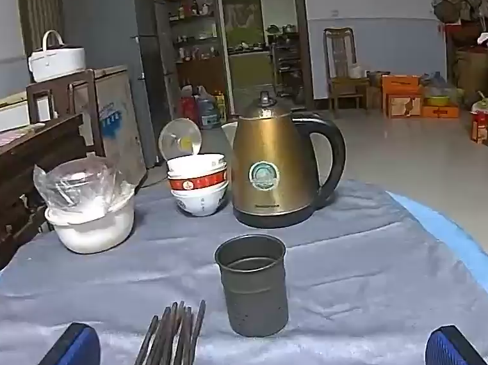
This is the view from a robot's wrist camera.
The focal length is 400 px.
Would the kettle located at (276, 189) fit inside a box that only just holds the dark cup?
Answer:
no
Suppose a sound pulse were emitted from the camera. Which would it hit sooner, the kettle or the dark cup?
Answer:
the dark cup
